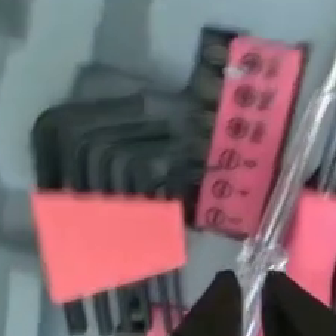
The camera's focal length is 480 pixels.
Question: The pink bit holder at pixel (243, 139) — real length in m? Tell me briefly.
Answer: The estimate for the length of the pink bit holder at pixel (243, 139) is 0.052 metres.

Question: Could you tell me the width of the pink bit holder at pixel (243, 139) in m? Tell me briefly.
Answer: The real-world width of the pink bit holder at pixel (243, 139) is close to 0.019 metres.

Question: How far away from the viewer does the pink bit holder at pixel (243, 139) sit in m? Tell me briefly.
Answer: Along the camera's viewing axis, the pink bit holder at pixel (243, 139) is 0.128 metres out.

